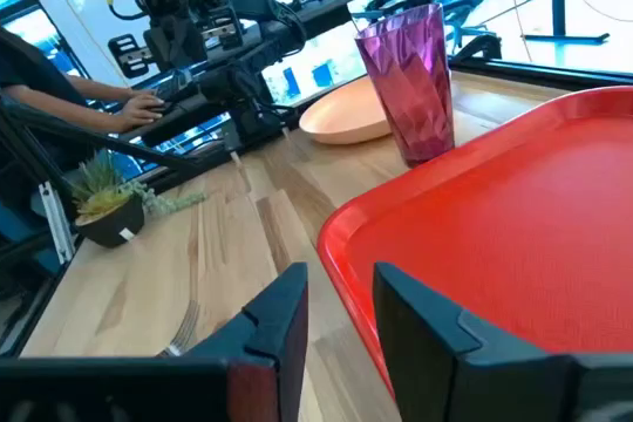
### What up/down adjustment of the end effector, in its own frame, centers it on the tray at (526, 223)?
Down 63 mm

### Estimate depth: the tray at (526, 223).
310 mm

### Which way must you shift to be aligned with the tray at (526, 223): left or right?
Right

